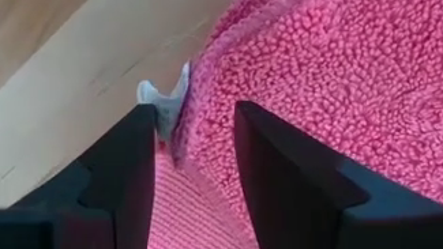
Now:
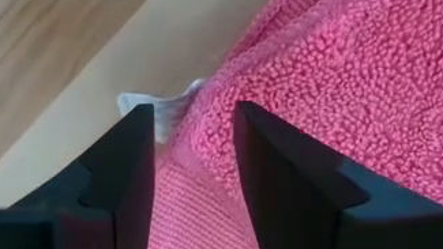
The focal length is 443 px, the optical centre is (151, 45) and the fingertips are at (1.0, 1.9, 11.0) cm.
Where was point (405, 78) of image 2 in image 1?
[389, 59]
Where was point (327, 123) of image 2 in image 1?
[306, 103]
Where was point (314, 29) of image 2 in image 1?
[300, 5]
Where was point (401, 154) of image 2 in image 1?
[379, 137]
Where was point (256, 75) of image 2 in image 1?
[238, 53]
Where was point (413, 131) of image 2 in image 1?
[393, 114]
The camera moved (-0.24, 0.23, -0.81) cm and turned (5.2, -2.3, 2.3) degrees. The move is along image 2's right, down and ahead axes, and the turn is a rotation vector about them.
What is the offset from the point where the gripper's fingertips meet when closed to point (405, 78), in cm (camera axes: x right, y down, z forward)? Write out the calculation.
Same point in image 1: (389, 59)
Lens distortion: small
Without the rotation = (389, 59) rotated by (-5.2, 2.3, -2.3) degrees = (415, 90)
Disparity in y = 90 - 78 = 12 px
Pixels from centre = 90 - 45 = 45 px
Depth = (focal length · move down - pixels from centre · move ahead) / disparity = (443 · 0.23 - 45 · (-0.81)) / 12 = (101.89 - (-36.45)) / 12 = 138.34 / 12 = 11.5 cm
Right of the camera = (x - centre x) · depth / focal length = (405 - 151) · 11.5 / 443 = 6.6 cm
Down from the camera = (y - centre y) · depth / focal length = (78 - 45) · 11.5 / 443 = 0.9 cm
From the fingertips = (right, down, depth) - fingertips = (6.6, 0.9, 11.5) - (1.0, 1.9, 11.0) = (5.6, -1.0, 0.5) cm
Between the fingers? no
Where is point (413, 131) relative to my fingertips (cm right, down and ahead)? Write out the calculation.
Same point in image 1: (393, 114)
Lens distortion: small
Without the rotation = (393, 114) rotated by (-5.2, 2.3, -2.3) degrees = (425, 147)
Disparity in y = 147 - 131 = 16 px
Pixels from centre = 147 - 45 = 102 px
Depth = (focal length · move down - pixels from centre · move ahead) / disparity = (443 · 0.23 - 102 · (-0.81)) / 16 = (101.89 - (-82.62)) / 16 = 184.51 / 16 = 11.5 cm
Right of the camera = (x - centre x) · depth / focal length = (413 - 151) · 11.5 / 443 = 6.8 cm
Down from the camera = (y - centre y) · depth / focal length = (131 - 45) · 11.5 / 443 = 2.2 cm
From the fingertips = (right, down, depth) - fingertips = (6.8, 2.2, 11.5) - (1.0, 1.9, 11.0) = (5.8, 0.3, 0.5) cm
Between the fingers? no
